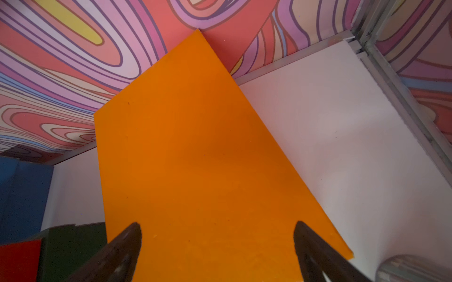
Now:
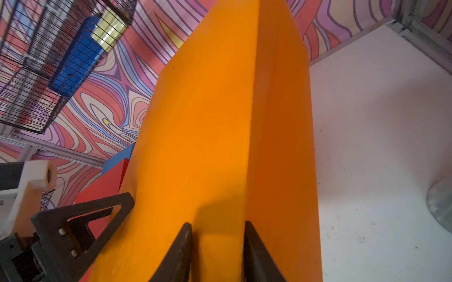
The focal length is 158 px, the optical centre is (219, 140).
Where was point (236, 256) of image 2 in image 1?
moved
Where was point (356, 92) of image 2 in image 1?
[311, 122]
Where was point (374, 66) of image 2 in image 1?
[332, 92]
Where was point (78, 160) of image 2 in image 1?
out of view
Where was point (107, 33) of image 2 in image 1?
out of view
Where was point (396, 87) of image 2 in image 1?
[352, 125]
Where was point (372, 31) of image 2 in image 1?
[332, 45]
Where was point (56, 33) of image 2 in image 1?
out of view
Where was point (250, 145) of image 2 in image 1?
moved
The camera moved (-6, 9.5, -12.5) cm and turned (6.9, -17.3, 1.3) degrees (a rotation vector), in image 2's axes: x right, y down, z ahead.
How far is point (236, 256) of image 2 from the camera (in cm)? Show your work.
Same point in image 1: it moved, so can't triangulate
Depth by eye ≈ 7.5 cm
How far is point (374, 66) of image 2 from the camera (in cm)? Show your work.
Same point in image 1: (332, 92)
Lens distortion: small
Without the rotation = (332, 92) rotated by (-6.9, 17.3, -1.3) degrees = (419, 96)
Parallax in x = 419 − 374 = 45 px
Pixels from centre = 419 − 219 = 200 px
Depth = (focal length × move right − pixels from centre × move ahead) ÷ parallax = (158 × (-6) − 200 × (-12.5)) ÷ 45 = (-948 − (-2500)) ÷ 45 = 1552 ÷ 45 = 34.5 cm
